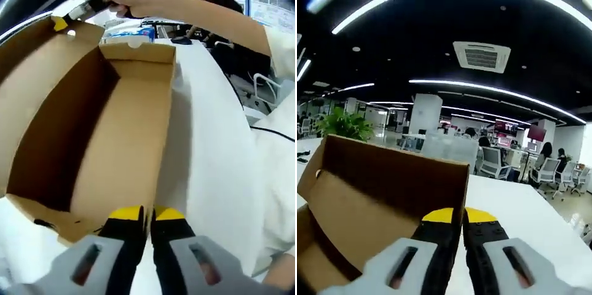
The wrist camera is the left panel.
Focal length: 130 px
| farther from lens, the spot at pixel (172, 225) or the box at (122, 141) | the box at (122, 141) |
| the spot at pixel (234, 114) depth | 21.6 cm |
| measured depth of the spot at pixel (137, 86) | 24.6 cm |
